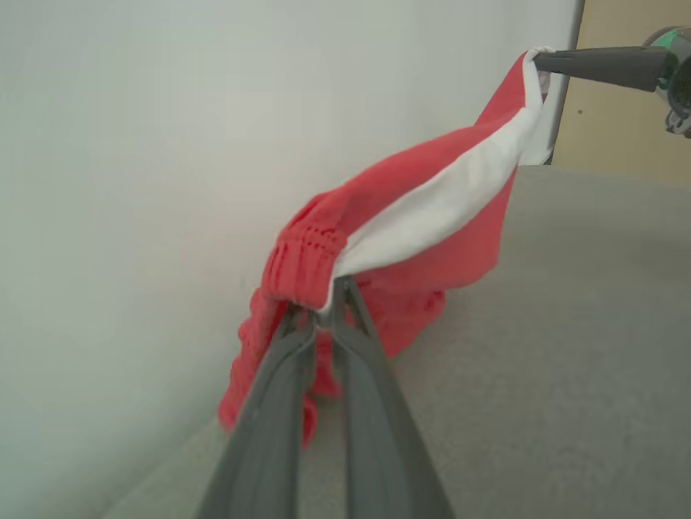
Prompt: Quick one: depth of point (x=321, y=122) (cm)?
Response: 40.7 centimetres

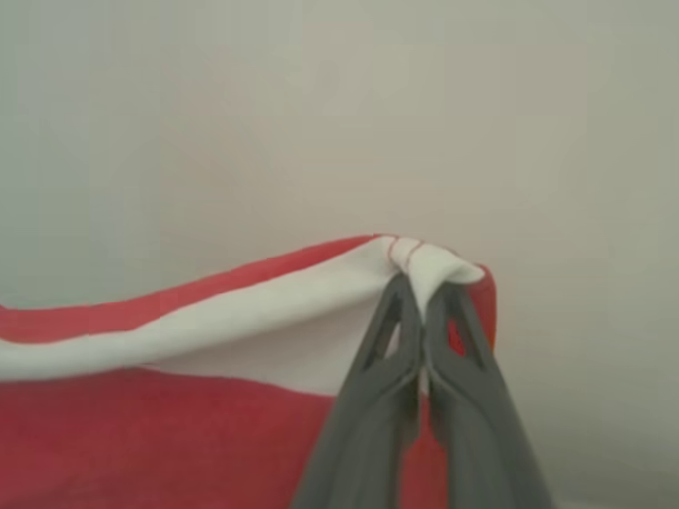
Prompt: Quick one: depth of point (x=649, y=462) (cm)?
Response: 32.4 centimetres

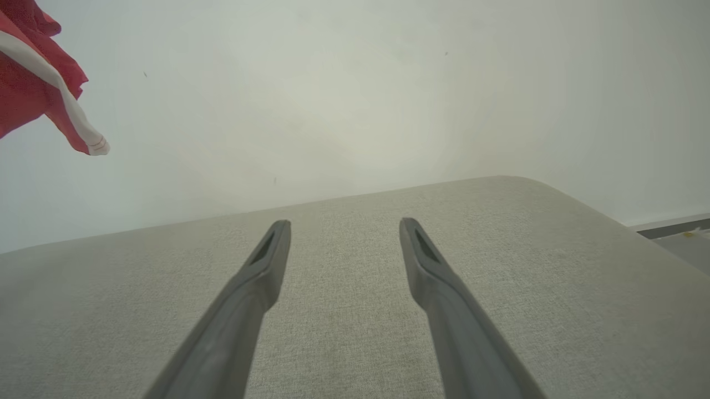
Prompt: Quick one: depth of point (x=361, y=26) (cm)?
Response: 48.1 centimetres

